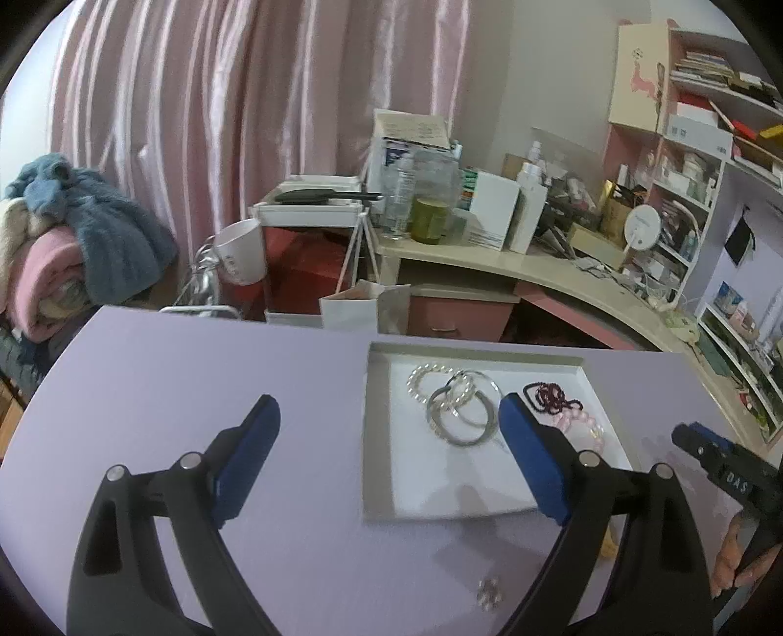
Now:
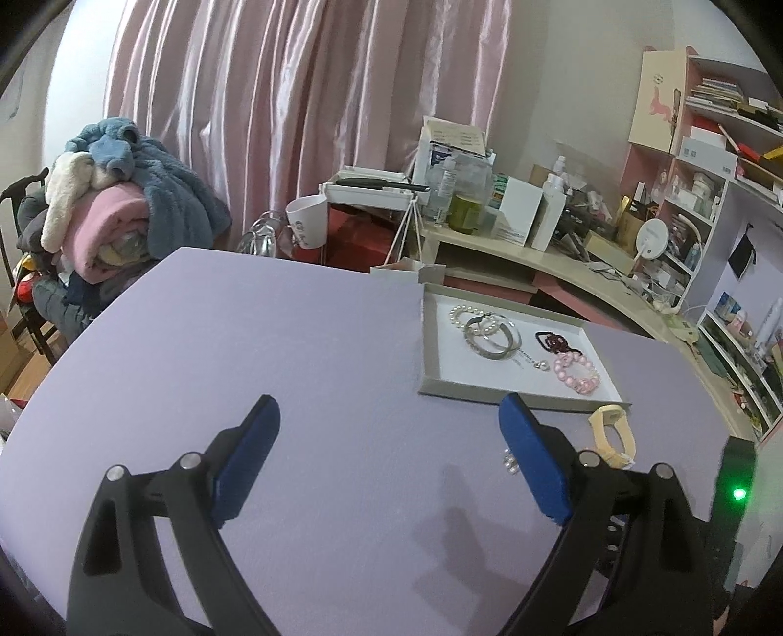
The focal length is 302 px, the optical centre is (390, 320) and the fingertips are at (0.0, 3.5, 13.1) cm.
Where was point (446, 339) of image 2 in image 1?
[402, 424]
